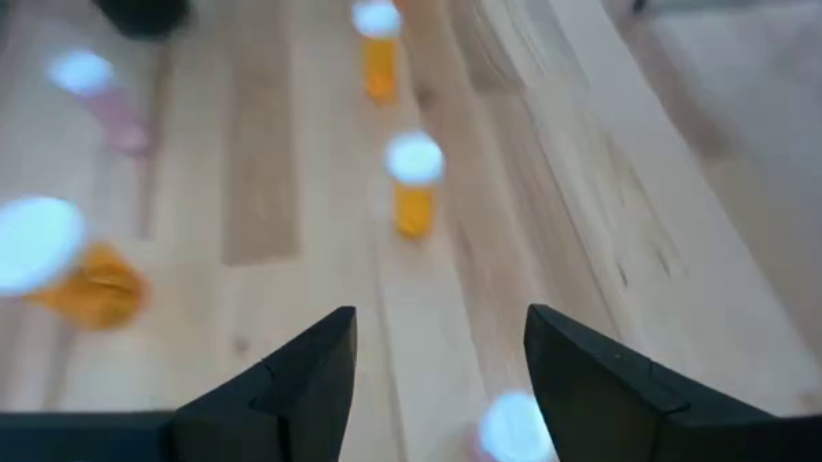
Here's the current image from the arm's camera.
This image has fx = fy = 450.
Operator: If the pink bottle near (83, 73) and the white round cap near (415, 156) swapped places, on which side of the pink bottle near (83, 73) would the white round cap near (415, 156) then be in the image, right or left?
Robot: left
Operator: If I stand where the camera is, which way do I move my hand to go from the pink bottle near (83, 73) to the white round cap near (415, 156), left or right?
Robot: right
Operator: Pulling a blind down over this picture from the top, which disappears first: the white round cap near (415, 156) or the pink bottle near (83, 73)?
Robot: the pink bottle
